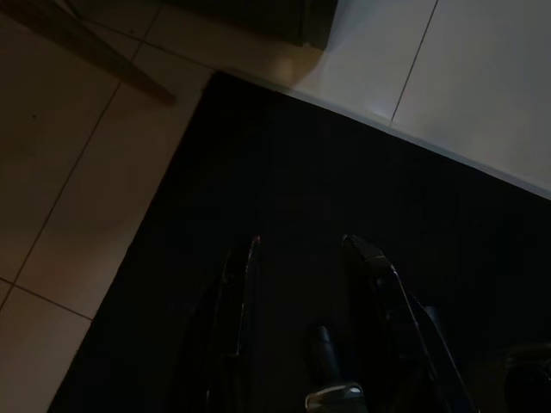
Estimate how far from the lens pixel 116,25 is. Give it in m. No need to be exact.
around 0.82 m
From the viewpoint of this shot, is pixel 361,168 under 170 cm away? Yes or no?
yes
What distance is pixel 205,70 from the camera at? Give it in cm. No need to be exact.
around 79 cm
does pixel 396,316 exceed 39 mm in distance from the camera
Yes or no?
yes
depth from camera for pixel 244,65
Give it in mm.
around 791 mm
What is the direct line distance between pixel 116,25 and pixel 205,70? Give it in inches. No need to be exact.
around 10 in
